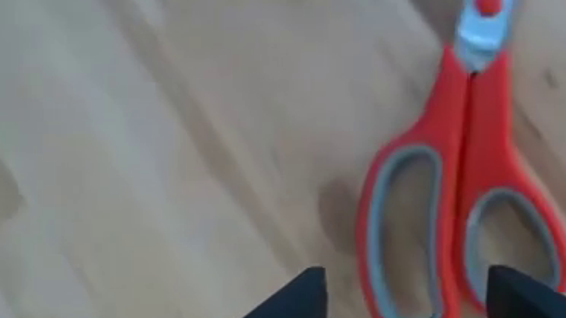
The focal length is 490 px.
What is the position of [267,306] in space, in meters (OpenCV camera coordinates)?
(-0.003, 0.025, 0.083)

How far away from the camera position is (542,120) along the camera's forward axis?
152 millimetres

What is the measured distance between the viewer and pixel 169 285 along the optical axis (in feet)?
0.67

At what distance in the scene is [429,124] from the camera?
0.520 ft

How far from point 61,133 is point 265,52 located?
0.319ft

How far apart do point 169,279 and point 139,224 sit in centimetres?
2.6

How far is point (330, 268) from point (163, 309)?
0.07m

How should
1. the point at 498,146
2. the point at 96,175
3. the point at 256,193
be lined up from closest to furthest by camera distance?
the point at 498,146 → the point at 256,193 → the point at 96,175

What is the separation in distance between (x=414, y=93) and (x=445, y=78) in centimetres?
1.3

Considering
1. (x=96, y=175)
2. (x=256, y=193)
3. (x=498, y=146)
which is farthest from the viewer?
(x=96, y=175)

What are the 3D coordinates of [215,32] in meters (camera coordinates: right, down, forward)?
(-0.024, -0.047, 0.200)

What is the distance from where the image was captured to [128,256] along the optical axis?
0.21 metres

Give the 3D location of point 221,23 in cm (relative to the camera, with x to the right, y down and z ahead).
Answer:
(-2.2, -5.1, 19.9)

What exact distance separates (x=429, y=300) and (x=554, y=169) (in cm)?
6.1

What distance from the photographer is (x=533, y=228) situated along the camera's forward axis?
15.2 centimetres

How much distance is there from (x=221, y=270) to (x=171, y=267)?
0.073ft

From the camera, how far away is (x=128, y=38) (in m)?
0.21

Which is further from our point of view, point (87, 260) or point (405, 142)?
point (87, 260)

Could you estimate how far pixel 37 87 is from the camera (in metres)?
0.23

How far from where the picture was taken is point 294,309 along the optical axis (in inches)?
3.16

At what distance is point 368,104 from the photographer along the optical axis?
17.5cm

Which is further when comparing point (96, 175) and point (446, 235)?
point (96, 175)
